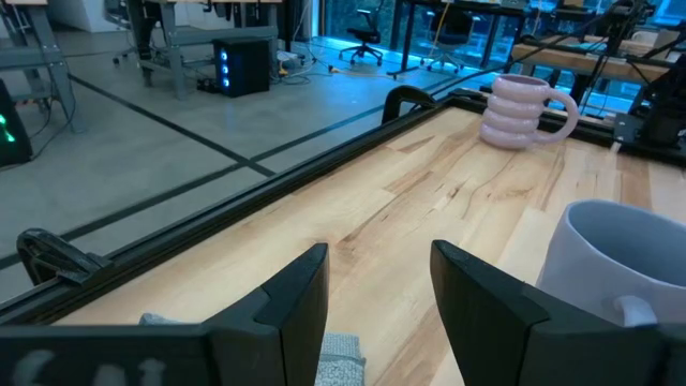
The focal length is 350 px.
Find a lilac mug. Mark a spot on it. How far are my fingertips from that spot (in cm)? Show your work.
Where the fingertips would meet: at (378, 257), depth ≈ 11.0 cm
Lilac mug: at (522, 91), depth ≈ 52.7 cm
Forward = object depth - fingertip depth = 52.7 - 11.0 = 41.7 cm
Right of the fingertips ≈ 25.9 cm
Down from the fingertips ≈ -17.9 cm
Straight-line distance = √(forward² + right² + down²) = √(41.7² + 25.9² + (-17.9)²) = 52.3 cm
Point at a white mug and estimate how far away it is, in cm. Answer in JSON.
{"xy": [613, 271], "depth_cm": 18.9}
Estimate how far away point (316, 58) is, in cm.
476.1
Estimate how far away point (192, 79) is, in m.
3.571
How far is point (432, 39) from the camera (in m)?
4.608
